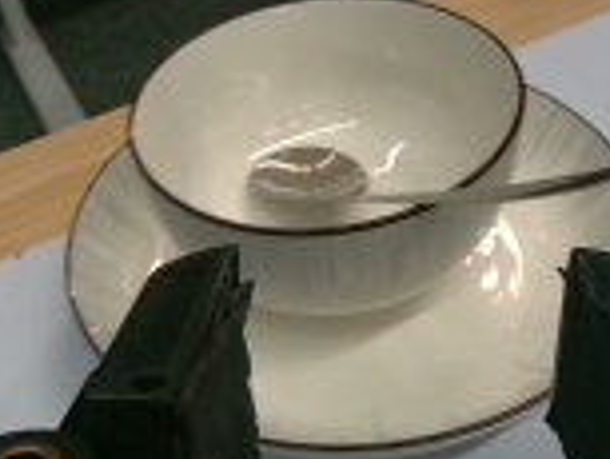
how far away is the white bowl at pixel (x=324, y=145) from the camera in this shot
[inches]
11.9 inches.
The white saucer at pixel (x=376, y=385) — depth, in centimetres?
25.7 centimetres.
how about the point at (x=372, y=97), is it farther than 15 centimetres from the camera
Yes.
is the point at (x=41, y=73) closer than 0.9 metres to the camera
No.
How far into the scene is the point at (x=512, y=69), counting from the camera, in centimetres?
25.3 centimetres.
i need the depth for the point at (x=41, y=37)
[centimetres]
175.7 centimetres.
